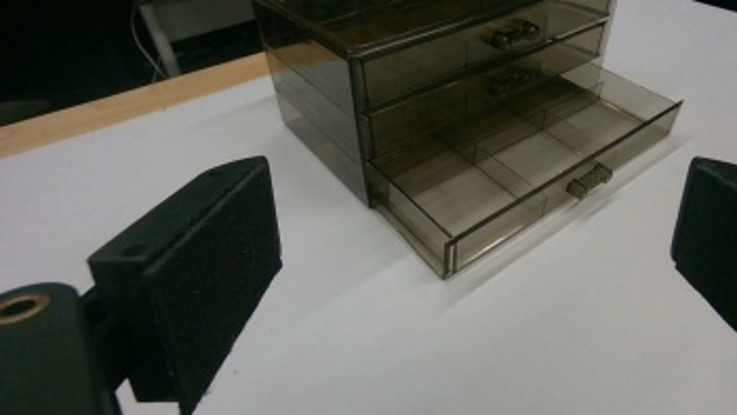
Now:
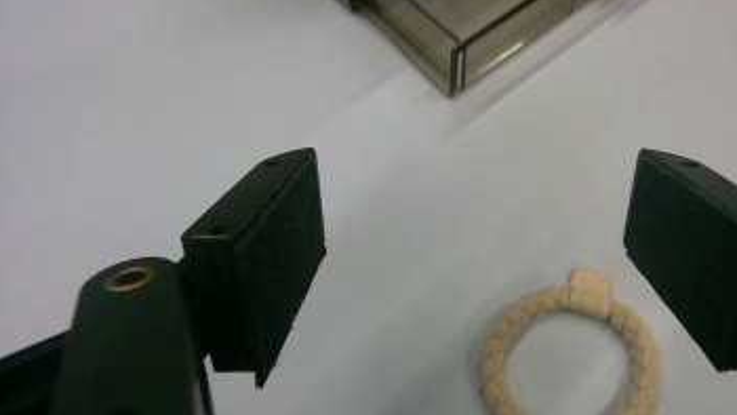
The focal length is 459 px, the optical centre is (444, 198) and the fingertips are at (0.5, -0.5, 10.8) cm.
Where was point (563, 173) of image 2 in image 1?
[535, 348]
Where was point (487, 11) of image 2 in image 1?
[475, 213]
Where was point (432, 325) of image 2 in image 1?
out of view
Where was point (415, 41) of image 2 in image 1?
[417, 233]
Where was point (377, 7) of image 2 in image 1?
[389, 205]
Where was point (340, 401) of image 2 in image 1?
out of view
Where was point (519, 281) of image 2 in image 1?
out of view
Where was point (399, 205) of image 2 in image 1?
[393, 369]
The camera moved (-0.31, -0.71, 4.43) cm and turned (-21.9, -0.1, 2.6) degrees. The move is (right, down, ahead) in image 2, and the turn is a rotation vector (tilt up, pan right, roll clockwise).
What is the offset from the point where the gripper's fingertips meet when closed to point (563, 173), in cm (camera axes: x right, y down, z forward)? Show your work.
Match in image 1: (535, 348)
Lens distortion: small
Without the rotation = (535, 348) rotated by (21.9, 0.1, -2.6) degrees = (534, 164)
Disparity in x = 534 - 563 = -29 px
Pixels from centre = 534 - 444 = 90 px
Depth = (focal length * move right - pixels from centre * move ahead) / disparity = (459 * (-0.31) - 90 * 4.43) / (-29) = (-142.29 - 398.7) / (-29) = -540.99 / (-29) = 18.7 cm
Right of the camera = (x - centre x) * depth / focal length = (563 - 444) * 18.7 / 459 = 4.8 cm
Down from the camera = (y - centre y) * depth / focal length = (173 - 198) * 18.7 / 459 = -1.0 cm
Offset = (right, down, depth) - fingertips = (4.8, -1.0, 18.7) - (0.5, -0.5, 10.8) = (4.3, -0.5, 7.9) cm
Is that point where the fingertips would close? no
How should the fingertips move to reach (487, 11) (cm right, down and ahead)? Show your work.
Match in image 1: (475, 213)
Lens distortion: small
Without the rotation = (475, 213) rotated by (21.9, 0.1, -2.6) degrees = (474, 29)
Disparity in y = 29 - 11 = 18 px
Pixels from centre = 29 - 198 = -169 px
Depth = (focal length * move down - pixels from centre * move ahead) / disparity = (459 * (-0.71) - (-169) * 4.43) / 18 = (-325.89 - (-748.67)) / 18 = 422.78 / 18 = 23.5 cm
Right of the camera = (x - centre x) * depth / focal length = (487 - 444) * 23.5 / 459 = 2.2 cm
Down from the camera = (y - centre y) * depth / focal length = (11 - 198) * 23.5 / 459 = -9.6 cm
Offset = (right, down, depth) - fingertips = (2.2, -9.6, 23.5) - (0.5, -0.5, 10.8) = (1.7, -9.1, 12.7) cm
Is that point where the fingertips would close? no
